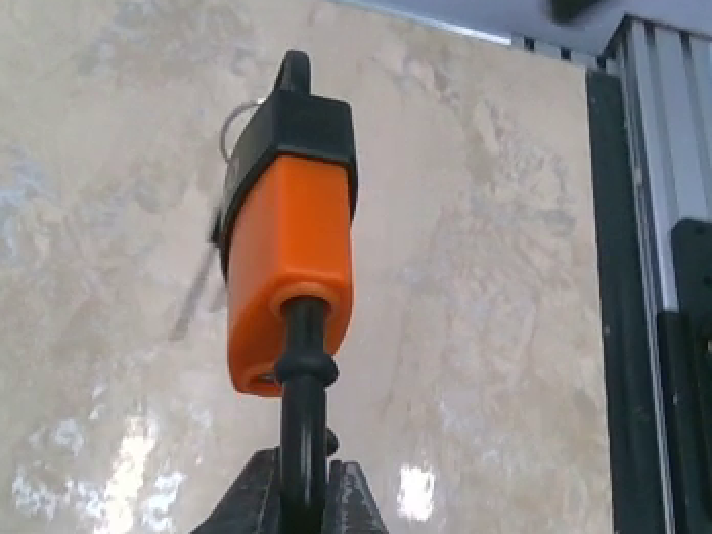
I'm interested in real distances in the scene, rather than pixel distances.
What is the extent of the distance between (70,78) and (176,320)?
0.176 m

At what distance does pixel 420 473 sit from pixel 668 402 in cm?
15.8

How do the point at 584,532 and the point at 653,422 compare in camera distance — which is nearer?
the point at 584,532

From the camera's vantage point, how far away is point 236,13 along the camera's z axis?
0.549 m

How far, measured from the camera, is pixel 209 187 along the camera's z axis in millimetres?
464

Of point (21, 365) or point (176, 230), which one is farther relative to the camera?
point (176, 230)

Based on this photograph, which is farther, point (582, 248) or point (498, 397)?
point (582, 248)

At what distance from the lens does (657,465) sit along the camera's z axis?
0.428 metres

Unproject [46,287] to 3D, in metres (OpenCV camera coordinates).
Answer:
(-0.158, 0.011, 0.406)

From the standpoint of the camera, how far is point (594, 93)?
23.59 inches

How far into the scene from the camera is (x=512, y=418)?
0.423 metres

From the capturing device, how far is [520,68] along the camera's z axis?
583 millimetres

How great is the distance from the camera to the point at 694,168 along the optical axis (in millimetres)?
557

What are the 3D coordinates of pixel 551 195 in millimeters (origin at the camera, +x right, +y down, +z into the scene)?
(126, -45, 520)

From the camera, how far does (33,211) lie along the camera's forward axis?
429 millimetres

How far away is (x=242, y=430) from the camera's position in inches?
15.18

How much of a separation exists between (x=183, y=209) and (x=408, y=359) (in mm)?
151

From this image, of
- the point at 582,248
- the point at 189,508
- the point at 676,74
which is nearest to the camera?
the point at 189,508

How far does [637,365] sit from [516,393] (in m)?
0.084

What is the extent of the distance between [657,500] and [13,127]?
411 mm

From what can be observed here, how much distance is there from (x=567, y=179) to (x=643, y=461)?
195mm

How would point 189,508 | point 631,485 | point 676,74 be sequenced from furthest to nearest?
1. point 676,74
2. point 631,485
3. point 189,508

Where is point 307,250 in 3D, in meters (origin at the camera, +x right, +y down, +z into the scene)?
(-0.008, -0.002, 0.134)
